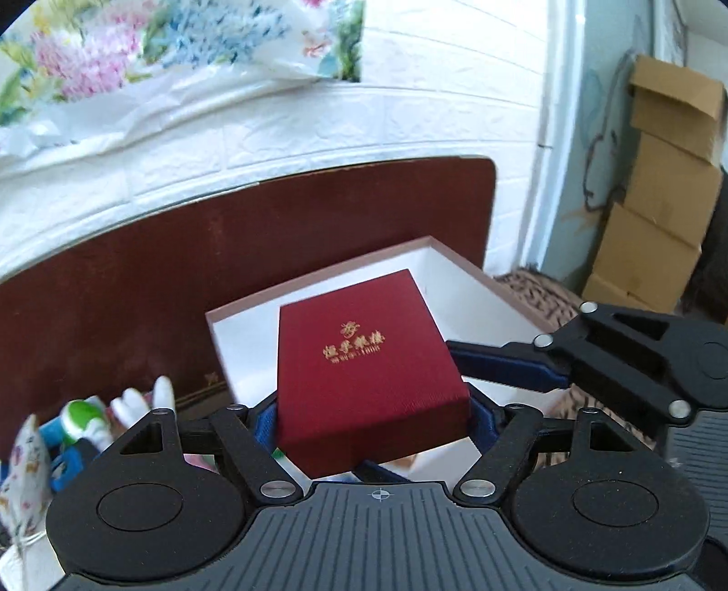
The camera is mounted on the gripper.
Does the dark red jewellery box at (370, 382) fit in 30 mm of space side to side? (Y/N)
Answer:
N
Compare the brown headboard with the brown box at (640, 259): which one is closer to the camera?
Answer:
the brown headboard
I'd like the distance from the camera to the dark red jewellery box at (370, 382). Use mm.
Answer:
approximately 119 mm
